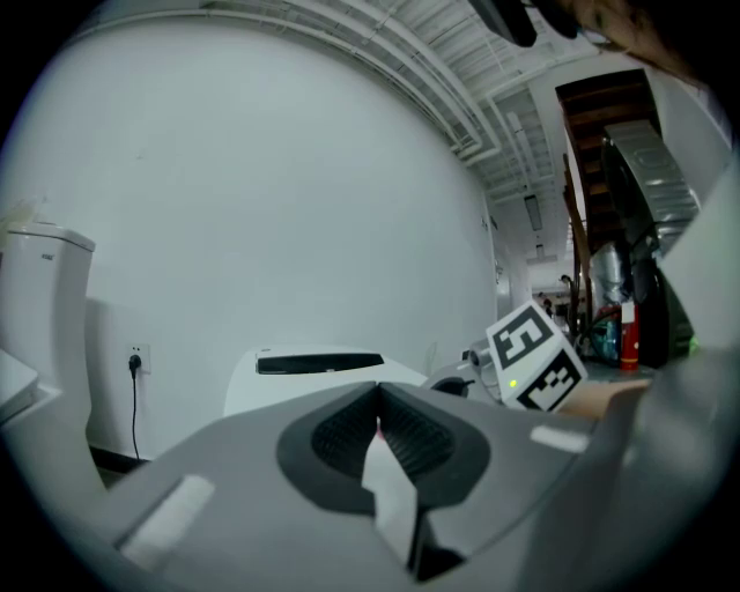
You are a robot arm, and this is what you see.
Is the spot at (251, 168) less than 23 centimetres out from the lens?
No
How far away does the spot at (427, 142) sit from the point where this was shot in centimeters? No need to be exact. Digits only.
125
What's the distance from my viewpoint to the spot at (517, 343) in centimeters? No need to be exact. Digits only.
12
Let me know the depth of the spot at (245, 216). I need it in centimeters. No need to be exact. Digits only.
46
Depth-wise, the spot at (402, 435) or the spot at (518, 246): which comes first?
spot at (402, 435)
